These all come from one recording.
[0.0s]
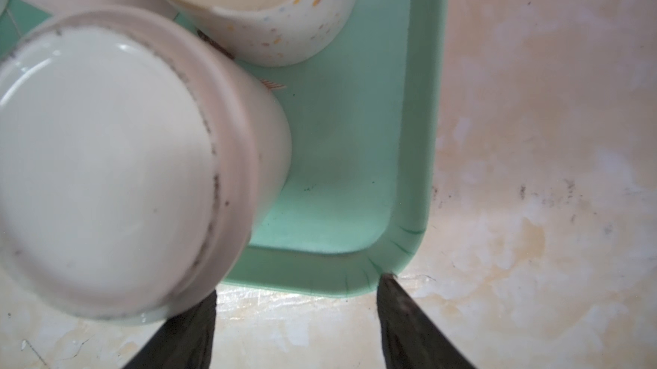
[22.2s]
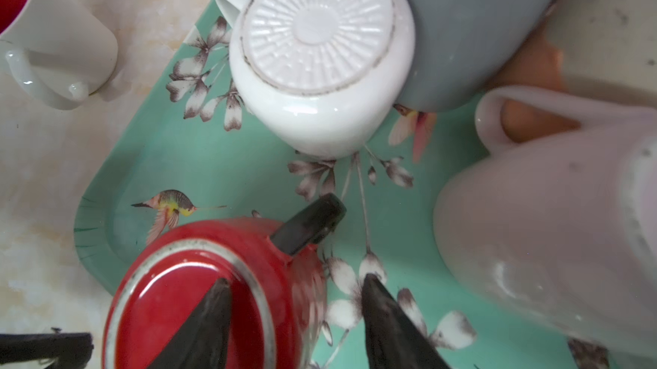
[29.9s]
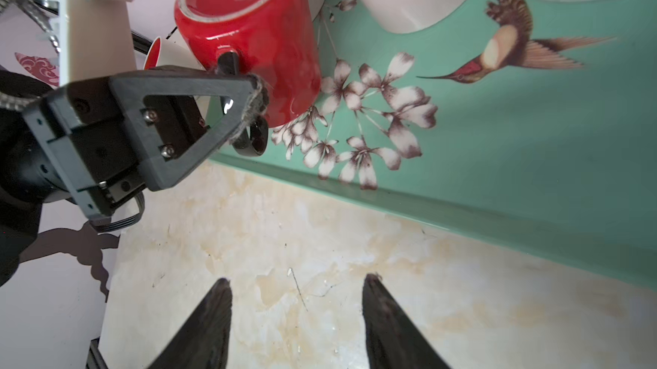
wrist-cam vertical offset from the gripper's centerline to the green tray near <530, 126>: 1.5 inches up
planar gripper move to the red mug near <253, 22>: 1.0 inches to the left, 3.3 inches up
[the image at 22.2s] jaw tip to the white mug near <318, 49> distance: 3.9 inches
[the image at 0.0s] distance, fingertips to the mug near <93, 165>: 3.0 inches
